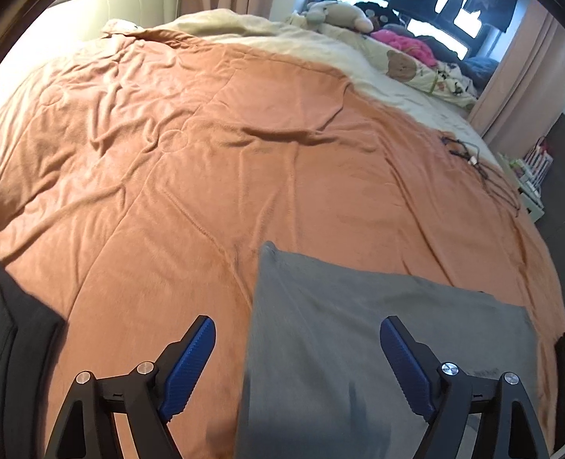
What distance separates the spot at column 114, row 331 from the camera?
0.180m
How far is the spot at column 341, row 171 from where the picture was taken?
0.385m
Guess how far the spot at column 127, row 272 is from the lens.
0.222m
Compute the depth of the spot at column 143, row 218 in camera coordinates.
0.268m
